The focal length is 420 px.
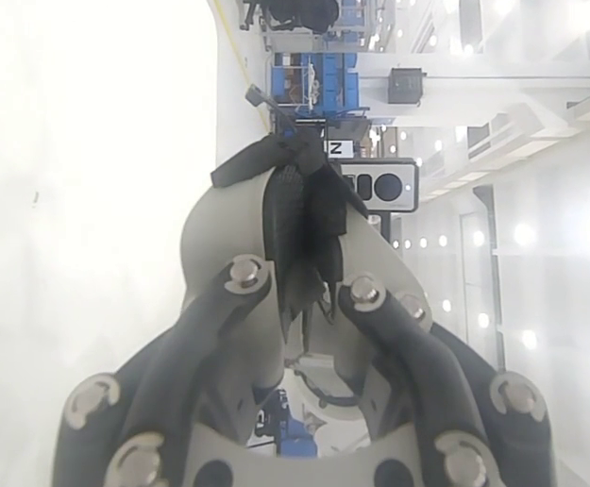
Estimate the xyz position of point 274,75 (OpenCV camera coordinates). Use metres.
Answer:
(-0.305, -2.615, 6.078)

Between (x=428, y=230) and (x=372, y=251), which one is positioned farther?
(x=428, y=230)

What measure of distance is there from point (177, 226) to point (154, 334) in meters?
0.15

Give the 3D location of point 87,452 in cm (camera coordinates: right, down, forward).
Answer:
(-3.3, 3.3, 7.6)

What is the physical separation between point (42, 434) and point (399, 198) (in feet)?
0.98

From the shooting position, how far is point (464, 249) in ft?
22.43

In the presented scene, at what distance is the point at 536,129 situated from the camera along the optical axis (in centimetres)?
529.4

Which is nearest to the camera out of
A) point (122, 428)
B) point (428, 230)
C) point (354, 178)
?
point (122, 428)

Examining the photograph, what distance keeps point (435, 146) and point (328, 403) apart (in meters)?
7.69

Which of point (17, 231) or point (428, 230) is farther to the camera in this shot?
point (428, 230)

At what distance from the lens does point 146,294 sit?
1.637ft

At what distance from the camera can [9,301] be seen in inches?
11.17

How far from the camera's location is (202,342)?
0.284ft

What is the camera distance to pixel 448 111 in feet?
19.78

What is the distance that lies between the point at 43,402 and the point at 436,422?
0.33m

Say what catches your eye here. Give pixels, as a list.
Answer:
- tie [239,168]

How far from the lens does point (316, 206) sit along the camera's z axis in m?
0.13

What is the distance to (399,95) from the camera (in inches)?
228.48
